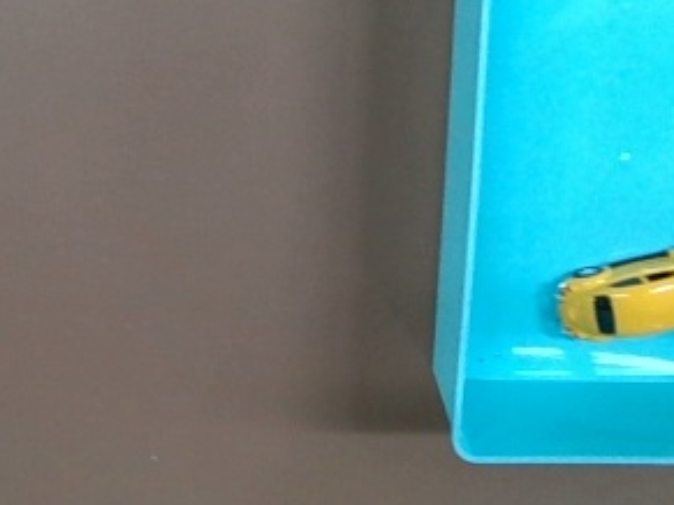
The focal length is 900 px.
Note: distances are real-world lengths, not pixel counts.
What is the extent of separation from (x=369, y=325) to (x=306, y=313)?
0.042 meters

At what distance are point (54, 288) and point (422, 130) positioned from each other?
0.855 feet

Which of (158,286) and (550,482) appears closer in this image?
(158,286)

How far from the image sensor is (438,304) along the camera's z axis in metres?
0.597

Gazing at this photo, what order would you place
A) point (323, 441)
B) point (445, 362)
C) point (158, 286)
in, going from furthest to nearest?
point (323, 441)
point (158, 286)
point (445, 362)

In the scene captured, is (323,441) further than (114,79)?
Yes

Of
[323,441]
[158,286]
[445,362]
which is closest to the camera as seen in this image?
[445,362]

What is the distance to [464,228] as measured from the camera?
1.623 feet

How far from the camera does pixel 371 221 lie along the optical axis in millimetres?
589

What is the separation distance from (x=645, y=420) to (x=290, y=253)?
0.776 feet

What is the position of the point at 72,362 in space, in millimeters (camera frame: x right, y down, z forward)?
(-179, 75, 592)

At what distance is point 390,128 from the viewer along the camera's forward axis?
0.576 m

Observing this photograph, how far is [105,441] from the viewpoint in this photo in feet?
1.994

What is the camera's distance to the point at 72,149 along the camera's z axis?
1.829 feet

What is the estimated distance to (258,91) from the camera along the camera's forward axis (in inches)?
22.10

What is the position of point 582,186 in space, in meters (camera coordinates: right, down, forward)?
(0.153, -0.043, 0.598)

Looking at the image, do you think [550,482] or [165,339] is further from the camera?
[550,482]

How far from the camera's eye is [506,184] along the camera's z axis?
593 mm

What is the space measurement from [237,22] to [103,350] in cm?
23.5

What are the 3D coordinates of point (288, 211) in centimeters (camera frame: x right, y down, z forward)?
(-3.3, -2.6, 58.2)

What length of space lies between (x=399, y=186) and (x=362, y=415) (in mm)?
159

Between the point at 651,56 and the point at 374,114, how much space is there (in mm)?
173

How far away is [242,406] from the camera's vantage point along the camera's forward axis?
2.006 feet
